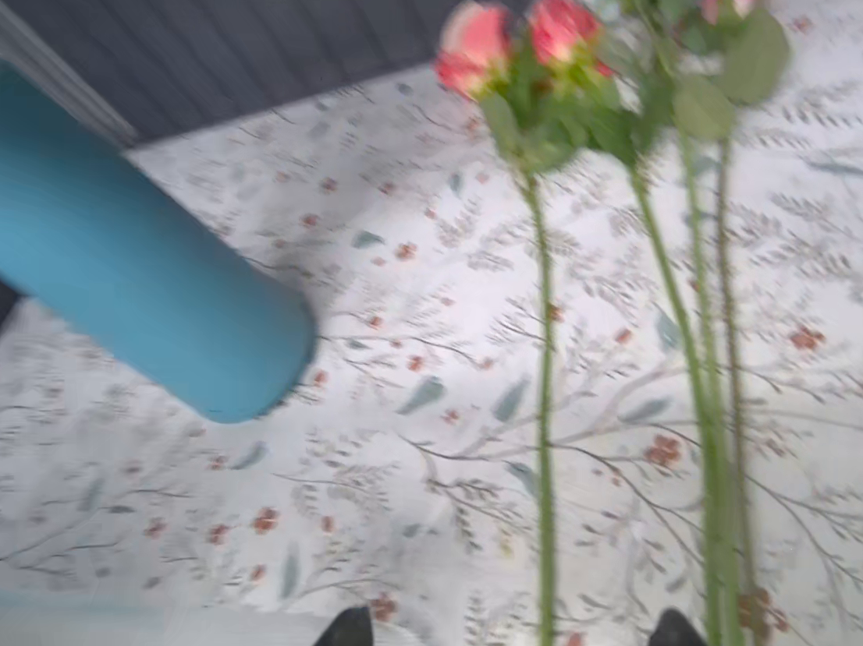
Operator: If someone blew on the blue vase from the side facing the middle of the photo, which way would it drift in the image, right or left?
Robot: left
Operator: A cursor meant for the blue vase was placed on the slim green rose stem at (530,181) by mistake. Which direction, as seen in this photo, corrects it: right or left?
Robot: left
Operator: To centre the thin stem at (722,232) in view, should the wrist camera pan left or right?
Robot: right
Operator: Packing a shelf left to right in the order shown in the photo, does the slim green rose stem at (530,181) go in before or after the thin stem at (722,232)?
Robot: before
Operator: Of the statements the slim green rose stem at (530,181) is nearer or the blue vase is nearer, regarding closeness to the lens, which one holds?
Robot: the blue vase is nearer
